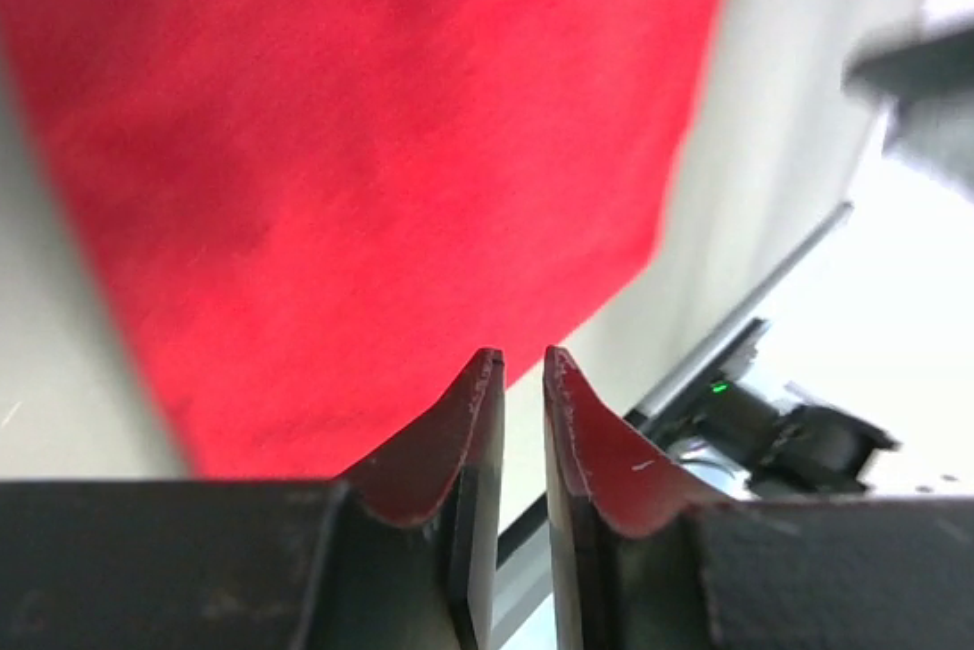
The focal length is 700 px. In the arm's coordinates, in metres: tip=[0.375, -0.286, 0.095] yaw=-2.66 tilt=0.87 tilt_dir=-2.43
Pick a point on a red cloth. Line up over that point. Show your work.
Red cloth: at (359, 95)
Where the gripper would land: (346, 250)
Gap right in the image ≈ 0.008 m
Gap up in the image ≈ 0.042 m
Image right, in the arm's axes = (cos(yaw), sin(yaw)) = (cos(-2.66), sin(-2.66)) = (-0.886, -0.463)
Image up, in the arm's axes = (-sin(yaw), cos(yaw)) = (0.463, -0.886)
Move = gap right * image right + gap up * image up = 0.008 * (-0.886, -0.463) + 0.042 * (0.463, -0.886) = (0.012, -0.041) m
New position = tip + move = (0.375, -0.286) + (0.012, -0.041) = (0.387, -0.327) m
Length of the move = sqrt(0.012^2 + (-0.041)^2) = 0.043 m
Lined up before moving (within 0.02 m)? 0.043 >= 0.02, so no
